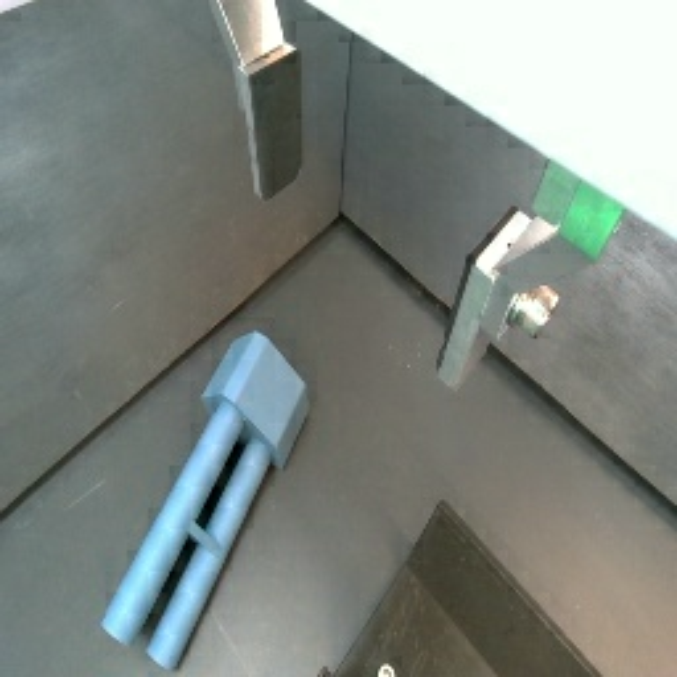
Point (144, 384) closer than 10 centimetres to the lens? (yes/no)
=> no
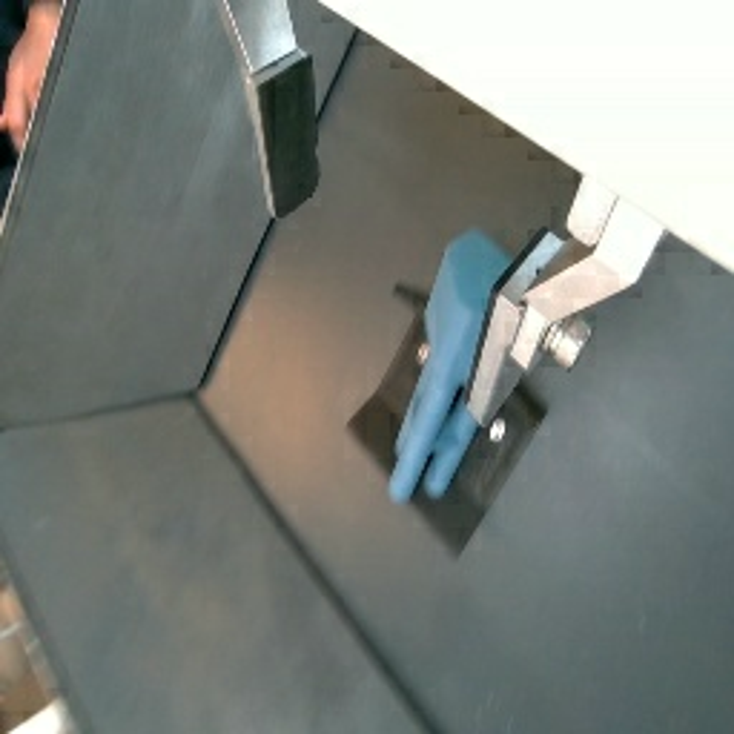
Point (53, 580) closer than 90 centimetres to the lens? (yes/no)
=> yes
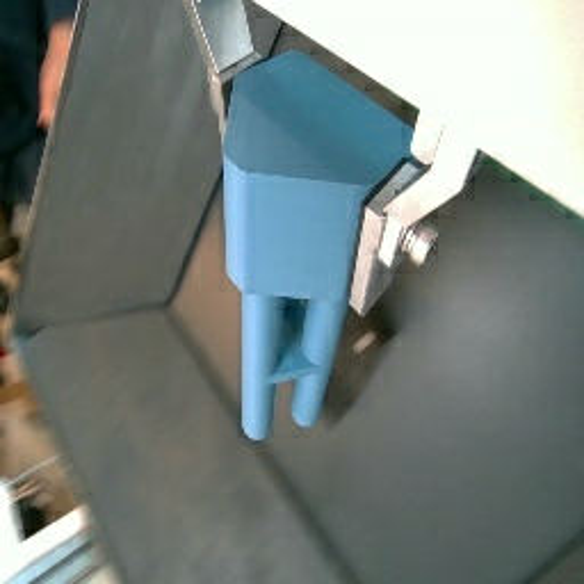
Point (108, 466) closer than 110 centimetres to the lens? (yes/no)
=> yes
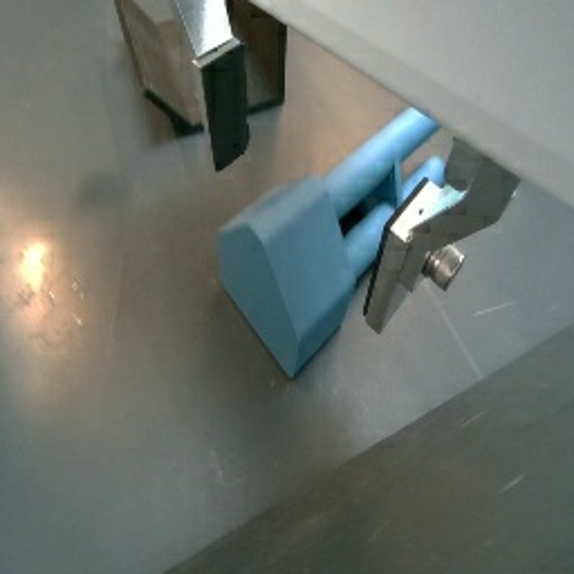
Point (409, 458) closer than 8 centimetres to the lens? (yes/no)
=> no
